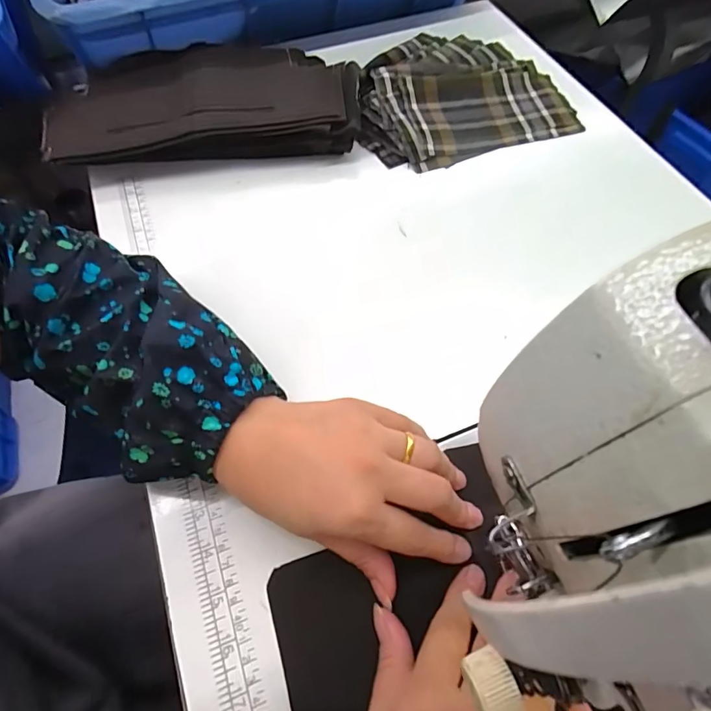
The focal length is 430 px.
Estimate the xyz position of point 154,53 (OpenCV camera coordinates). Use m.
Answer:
(-0.221, -0.332, 0.475)

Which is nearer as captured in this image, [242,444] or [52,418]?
[242,444]

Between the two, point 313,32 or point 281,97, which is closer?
point 281,97

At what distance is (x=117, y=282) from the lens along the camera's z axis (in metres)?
0.275

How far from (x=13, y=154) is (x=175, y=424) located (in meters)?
0.486

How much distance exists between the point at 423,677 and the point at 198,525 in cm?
15.5

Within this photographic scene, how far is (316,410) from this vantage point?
0.837 ft

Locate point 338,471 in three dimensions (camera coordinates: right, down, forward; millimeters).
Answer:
(-9, 60, 224)

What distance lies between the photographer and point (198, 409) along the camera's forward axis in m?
0.239

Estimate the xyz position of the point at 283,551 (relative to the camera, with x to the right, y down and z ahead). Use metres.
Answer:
(-0.044, 0.120, 0.264)

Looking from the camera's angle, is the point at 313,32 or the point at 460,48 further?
the point at 313,32

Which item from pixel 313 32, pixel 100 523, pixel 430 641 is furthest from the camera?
pixel 313 32

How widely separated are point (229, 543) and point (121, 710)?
8.22 inches

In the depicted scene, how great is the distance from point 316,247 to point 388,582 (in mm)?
330

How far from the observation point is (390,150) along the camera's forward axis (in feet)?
1.421

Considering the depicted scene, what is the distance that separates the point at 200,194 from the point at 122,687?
42.0 centimetres

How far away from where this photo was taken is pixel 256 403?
10.01 inches

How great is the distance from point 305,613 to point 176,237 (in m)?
0.354

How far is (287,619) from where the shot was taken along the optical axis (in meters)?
0.246

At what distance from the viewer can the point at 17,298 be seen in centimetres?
25.7

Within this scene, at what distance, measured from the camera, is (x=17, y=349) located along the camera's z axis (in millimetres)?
274

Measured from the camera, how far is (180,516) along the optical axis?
0.898 ft

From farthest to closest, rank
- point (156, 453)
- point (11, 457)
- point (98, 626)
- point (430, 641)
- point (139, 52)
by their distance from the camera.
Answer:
point (11, 457), point (139, 52), point (98, 626), point (156, 453), point (430, 641)
